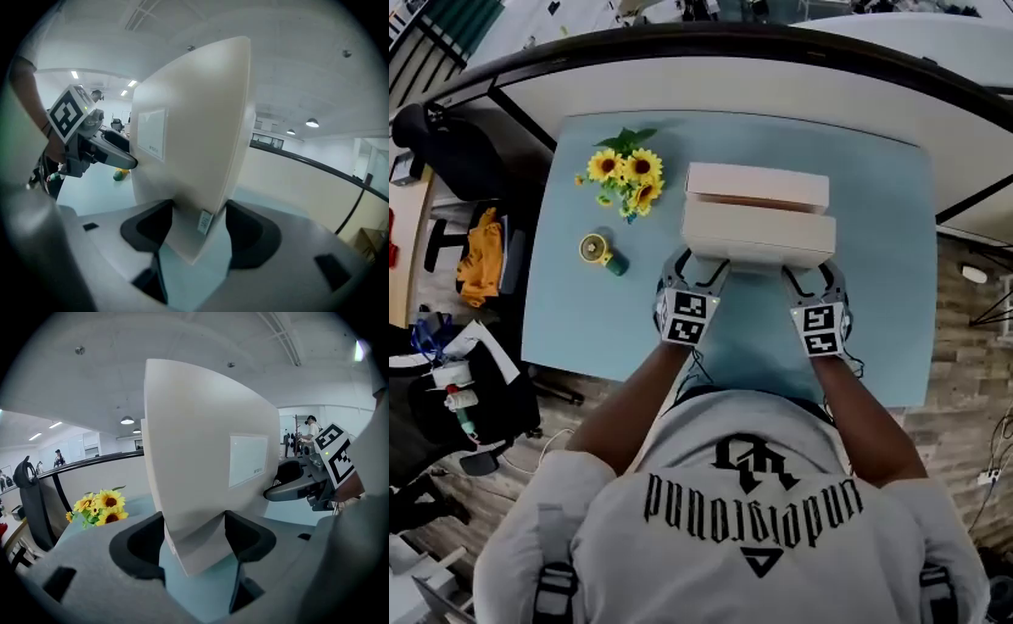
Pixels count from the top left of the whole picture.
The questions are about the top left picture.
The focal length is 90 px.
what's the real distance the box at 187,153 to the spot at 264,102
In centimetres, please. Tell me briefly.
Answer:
Approximately 553.9 cm.
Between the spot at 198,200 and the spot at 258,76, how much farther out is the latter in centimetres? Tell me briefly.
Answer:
Just about 214.7 cm.
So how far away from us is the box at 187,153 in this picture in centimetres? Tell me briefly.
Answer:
I'd estimate 9.5 cm.
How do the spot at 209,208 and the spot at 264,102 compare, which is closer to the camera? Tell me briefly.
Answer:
Pretty sure it's the spot at 209,208.
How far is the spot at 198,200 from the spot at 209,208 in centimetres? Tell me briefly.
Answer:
My estimate is 1.5 cm.
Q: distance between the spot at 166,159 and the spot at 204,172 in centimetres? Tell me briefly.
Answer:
Around 5.3 cm.
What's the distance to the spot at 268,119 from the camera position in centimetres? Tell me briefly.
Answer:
Approximately 486.7 cm.
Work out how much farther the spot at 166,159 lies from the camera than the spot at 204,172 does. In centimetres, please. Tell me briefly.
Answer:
2.4 cm more distance.
